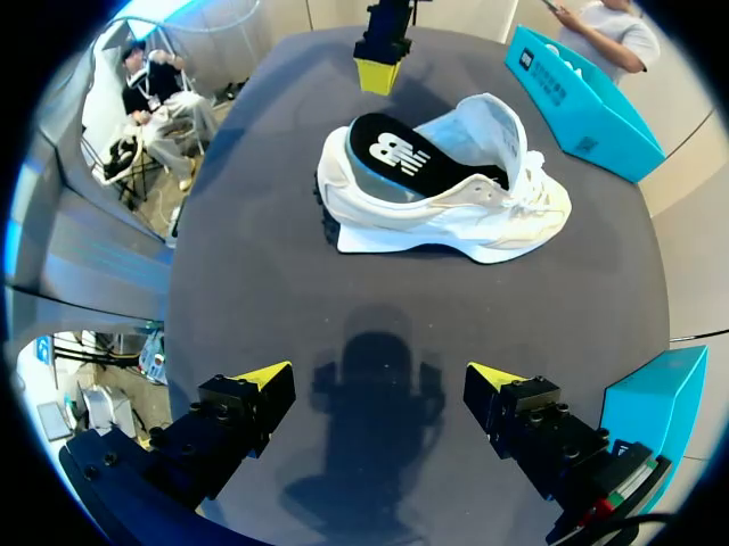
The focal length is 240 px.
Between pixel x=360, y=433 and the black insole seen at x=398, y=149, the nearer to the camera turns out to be the black insole seen at x=398, y=149.
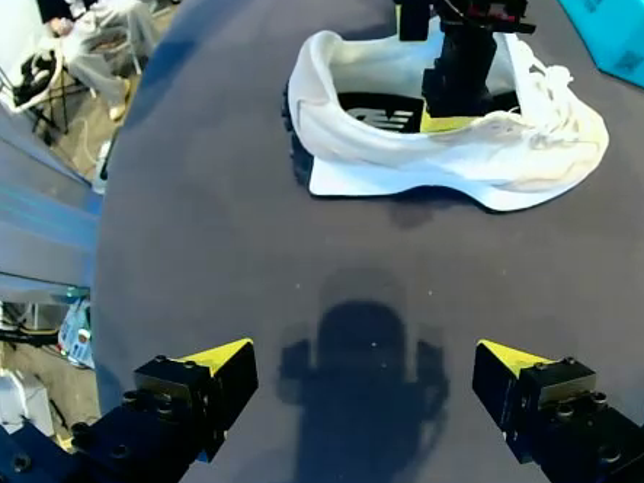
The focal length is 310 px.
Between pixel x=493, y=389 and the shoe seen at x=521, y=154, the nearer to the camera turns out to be pixel x=493, y=389.
